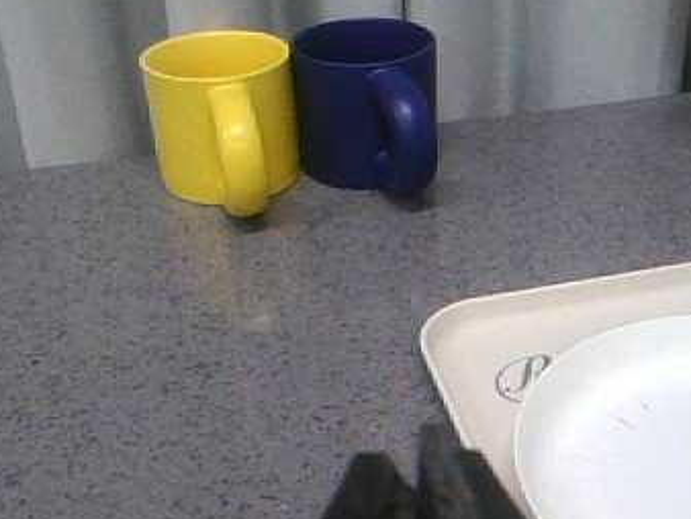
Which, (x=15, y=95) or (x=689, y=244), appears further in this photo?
(x=15, y=95)

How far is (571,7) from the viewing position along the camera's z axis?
26.63 inches

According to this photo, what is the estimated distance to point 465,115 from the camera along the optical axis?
0.71m

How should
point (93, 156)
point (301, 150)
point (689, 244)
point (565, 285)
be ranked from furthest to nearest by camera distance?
1. point (93, 156)
2. point (301, 150)
3. point (689, 244)
4. point (565, 285)

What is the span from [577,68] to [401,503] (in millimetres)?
633

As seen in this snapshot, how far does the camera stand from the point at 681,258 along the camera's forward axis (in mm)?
524

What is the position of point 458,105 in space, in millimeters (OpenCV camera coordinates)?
(80, -108, 703)

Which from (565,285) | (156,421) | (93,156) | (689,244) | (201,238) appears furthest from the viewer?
(93,156)

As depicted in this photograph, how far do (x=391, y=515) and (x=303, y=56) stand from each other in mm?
514

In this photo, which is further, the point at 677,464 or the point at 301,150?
the point at 301,150

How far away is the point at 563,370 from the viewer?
42.0cm

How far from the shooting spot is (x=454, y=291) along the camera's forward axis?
513 millimetres

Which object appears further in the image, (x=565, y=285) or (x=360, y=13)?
(x=360, y=13)

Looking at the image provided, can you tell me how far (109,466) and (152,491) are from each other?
1.00 inches

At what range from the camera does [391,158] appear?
0.58 m

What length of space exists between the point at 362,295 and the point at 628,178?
20.1cm

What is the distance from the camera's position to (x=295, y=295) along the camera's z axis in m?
0.52

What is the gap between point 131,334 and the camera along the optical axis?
0.50m

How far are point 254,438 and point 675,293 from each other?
0.22 meters

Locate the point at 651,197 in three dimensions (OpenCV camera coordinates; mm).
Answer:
(181, -37, 585)

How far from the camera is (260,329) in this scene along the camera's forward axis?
494 mm

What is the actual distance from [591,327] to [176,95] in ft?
0.89

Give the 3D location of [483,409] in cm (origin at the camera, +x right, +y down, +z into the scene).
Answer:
(5.9, 6.5, 42.7)
